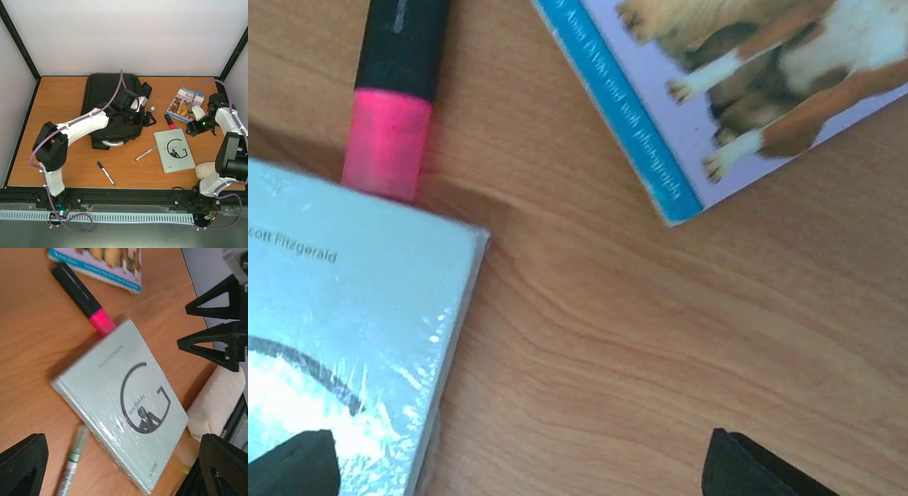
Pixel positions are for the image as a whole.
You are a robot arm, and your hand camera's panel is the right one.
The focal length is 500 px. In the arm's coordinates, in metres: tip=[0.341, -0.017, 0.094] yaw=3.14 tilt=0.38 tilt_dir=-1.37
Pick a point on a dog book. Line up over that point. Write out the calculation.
Dog book: at (740, 69)
Going straight down, the gripper lands at: (540, 359)
Gap right in the picture: about 0.063 m
Gap up in the picture: about 0.096 m
Picture right, in the arm's axes = (cos(yaw), sin(yaw)) = (cos(3.14), sin(3.14)) = (-1.000, 0.002)
Picture up, in the arm's axes = (-sin(yaw), cos(yaw)) = (-0.002, -1.000)
Move = gap right * picture right + gap up * picture up = 0.063 * (-1.000, 0.002) + 0.096 * (-0.002, -1.000) = (-0.063, -0.096) m
Target = tip + move = (0.341, -0.017) + (-0.063, -0.096) = (0.278, -0.113) m
Length of the move = sqrt((-0.063)^2 + (-0.096)^2) = 0.115 m
Lined up to begin with (within 0.02 m)? 0.115 >= 0.02, so no
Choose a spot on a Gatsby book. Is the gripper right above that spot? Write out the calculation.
Gatsby book: at (263, 347)
Going straight down, the gripper lands at: (540, 359)
Gap right in the picture: about -0.094 m
Gap up in the picture: about 0.006 m
Picture right, in the arm's axes = (cos(yaw), sin(yaw)) = (cos(3.14), sin(3.14)) = (-1.000, 0.002)
Picture up, in the arm's axes = (-sin(yaw), cos(yaw)) = (-0.002, -1.000)
Move = gap right * picture right + gap up * picture up = -0.094 * (-1.000, 0.002) + 0.006 * (-0.002, -1.000) = (0.094, -0.006) m
Target = tip + move = (0.341, -0.017) + (0.094, -0.006) = (0.435, -0.023) m
Length of the move = sqrt(0.094^2 + (-0.006)^2) = 0.094 m
Lined up (within 0.02 m)? 0.094 >= 0.02, so no
